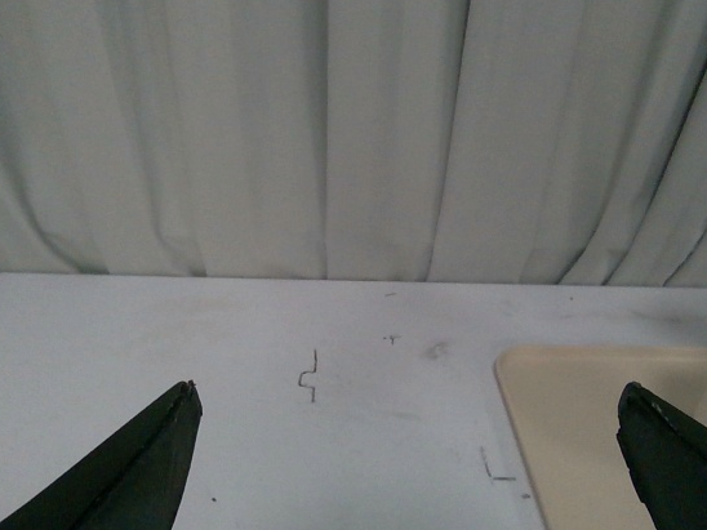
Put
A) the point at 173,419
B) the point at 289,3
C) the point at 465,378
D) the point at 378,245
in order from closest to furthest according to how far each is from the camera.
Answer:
1. the point at 173,419
2. the point at 289,3
3. the point at 465,378
4. the point at 378,245

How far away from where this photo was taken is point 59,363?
0.484 m

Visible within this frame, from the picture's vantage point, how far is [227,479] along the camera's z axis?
14.69 inches

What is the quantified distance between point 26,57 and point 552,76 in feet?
1.562

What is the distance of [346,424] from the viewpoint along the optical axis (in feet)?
1.388

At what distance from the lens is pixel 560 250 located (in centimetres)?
59.1

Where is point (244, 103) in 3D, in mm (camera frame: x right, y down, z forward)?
(-101, -149, 480)

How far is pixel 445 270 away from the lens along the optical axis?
23.77 inches

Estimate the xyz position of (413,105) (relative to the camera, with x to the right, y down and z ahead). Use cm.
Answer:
(5.5, -14.7, 47.9)

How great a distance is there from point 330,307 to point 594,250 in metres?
0.304

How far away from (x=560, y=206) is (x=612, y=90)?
0.125 meters

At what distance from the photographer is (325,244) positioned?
0.581 meters

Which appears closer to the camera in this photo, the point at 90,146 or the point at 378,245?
the point at 90,146

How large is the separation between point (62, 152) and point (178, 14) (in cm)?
19.5

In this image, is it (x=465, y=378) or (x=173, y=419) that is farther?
(x=465, y=378)

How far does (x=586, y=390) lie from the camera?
1.527 feet

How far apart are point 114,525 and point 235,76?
0.451 m

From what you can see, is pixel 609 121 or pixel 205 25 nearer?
pixel 205 25

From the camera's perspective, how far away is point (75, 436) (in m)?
0.406

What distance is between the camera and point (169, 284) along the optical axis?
0.609 meters

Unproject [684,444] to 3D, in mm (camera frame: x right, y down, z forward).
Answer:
(53, 29, 81)

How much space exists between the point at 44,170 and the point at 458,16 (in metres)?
0.437

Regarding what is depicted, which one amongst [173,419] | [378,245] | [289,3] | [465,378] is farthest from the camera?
[378,245]
